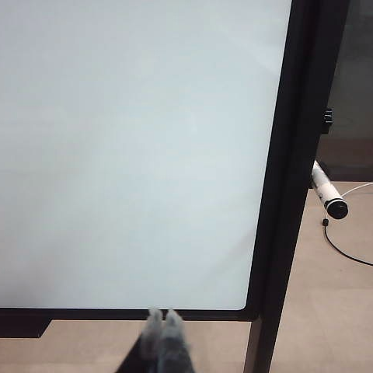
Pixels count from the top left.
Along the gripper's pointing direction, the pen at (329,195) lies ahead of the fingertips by 177 mm.
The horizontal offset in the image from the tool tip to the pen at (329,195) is 112 mm to the right.
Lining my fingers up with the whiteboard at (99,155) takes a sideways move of 81 mm to the left.
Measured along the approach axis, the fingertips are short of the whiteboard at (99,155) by 217 mm.
